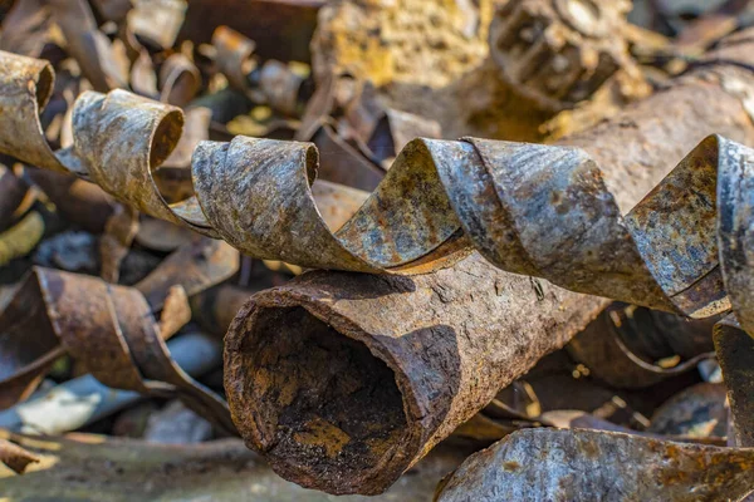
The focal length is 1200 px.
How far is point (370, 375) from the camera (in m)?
0.334
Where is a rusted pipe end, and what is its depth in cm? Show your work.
Pixel: (318, 398)
Edge pixels: (238, 315), (398, 476)
Size in pixels = √((398 − 238)² + (476 − 315)²) = 227 px
Actual size ≈ 6.0 cm
Distance from the camera = focal length × actual size / size in pixels = 1200 × 6.0 / 227 = 31.7 cm
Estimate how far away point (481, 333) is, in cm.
32.1
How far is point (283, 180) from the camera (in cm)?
29.9
